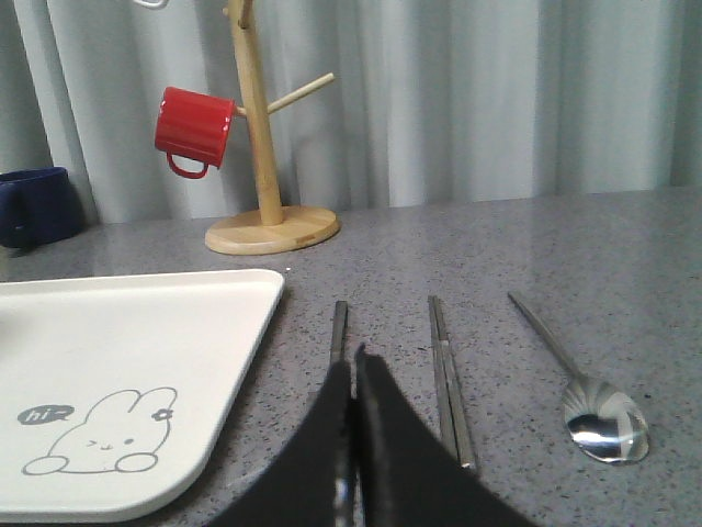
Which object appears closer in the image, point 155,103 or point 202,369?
point 202,369

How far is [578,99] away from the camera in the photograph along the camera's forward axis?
2.056ft

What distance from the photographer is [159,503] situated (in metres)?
0.228

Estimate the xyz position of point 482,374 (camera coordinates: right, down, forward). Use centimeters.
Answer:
(7.8, 7.2, 31.4)

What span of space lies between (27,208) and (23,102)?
18.0cm

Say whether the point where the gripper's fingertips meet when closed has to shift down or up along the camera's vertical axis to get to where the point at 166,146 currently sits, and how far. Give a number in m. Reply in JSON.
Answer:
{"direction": "up", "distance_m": 0.136}

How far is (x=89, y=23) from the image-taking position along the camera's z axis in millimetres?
635

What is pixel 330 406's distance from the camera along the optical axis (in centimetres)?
9.1

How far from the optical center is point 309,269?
49.6 cm

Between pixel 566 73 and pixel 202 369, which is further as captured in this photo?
pixel 566 73

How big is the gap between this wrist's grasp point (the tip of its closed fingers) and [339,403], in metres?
0.026

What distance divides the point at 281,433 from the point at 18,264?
17.32 inches

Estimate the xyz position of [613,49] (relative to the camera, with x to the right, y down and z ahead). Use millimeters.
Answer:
(294, -221, 601)

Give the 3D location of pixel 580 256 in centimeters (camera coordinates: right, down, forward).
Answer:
(20.2, 0.5, 47.0)

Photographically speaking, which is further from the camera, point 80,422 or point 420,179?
point 420,179

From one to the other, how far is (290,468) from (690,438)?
250 millimetres

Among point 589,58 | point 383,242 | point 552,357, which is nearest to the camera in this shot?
point 552,357

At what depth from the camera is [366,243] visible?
0.552 metres

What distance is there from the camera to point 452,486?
0.069 meters

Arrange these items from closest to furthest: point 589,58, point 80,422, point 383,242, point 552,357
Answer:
1. point 80,422
2. point 552,357
3. point 383,242
4. point 589,58

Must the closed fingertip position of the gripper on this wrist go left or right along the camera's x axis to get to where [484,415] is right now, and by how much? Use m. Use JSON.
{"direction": "right", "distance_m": 0.067}

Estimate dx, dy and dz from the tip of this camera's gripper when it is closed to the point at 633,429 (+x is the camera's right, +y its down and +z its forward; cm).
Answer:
(13.0, 5.1, 13.7)

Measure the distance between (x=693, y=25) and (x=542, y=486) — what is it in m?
0.578

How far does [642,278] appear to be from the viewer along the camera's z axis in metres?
0.419

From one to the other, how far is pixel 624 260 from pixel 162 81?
53.8 cm

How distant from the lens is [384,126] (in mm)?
648

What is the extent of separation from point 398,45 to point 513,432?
0.465m
